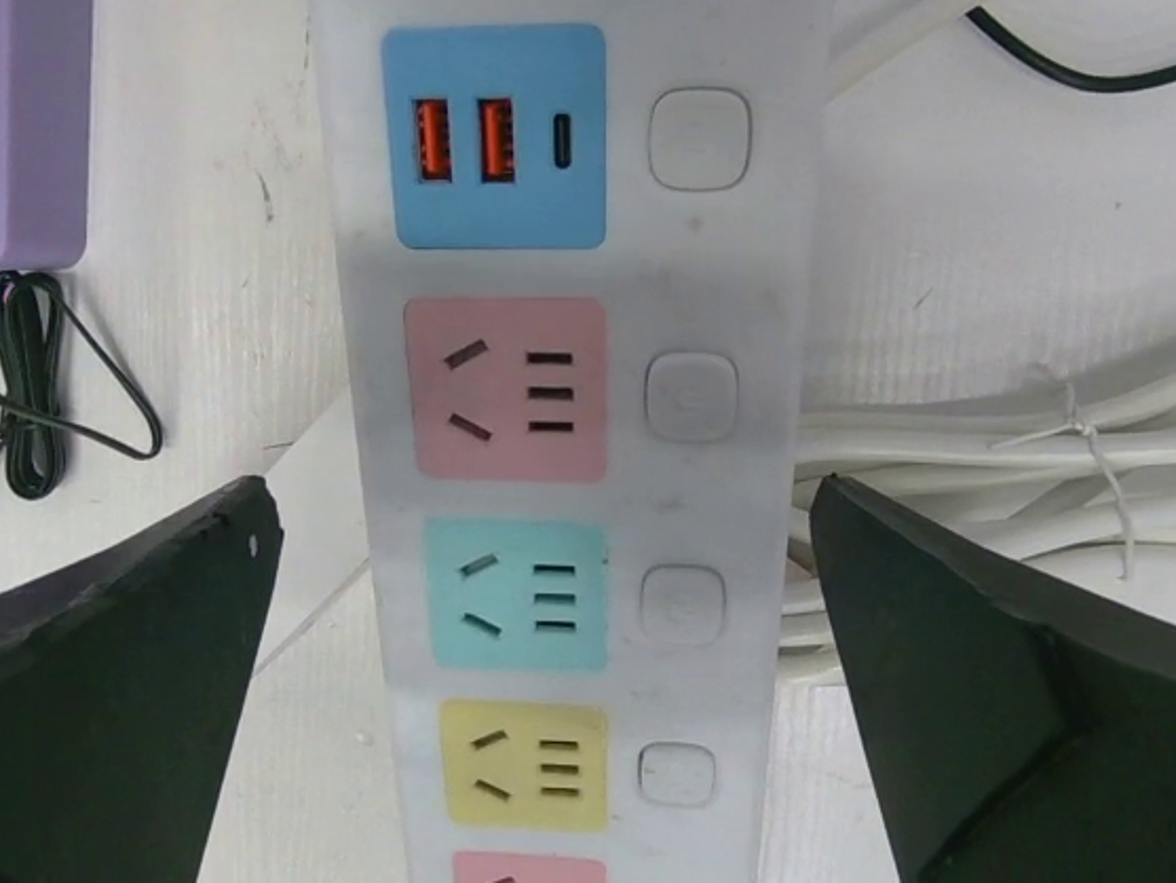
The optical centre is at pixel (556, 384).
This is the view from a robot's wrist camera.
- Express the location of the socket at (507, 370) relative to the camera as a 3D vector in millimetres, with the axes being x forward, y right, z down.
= (155, -8, -2)
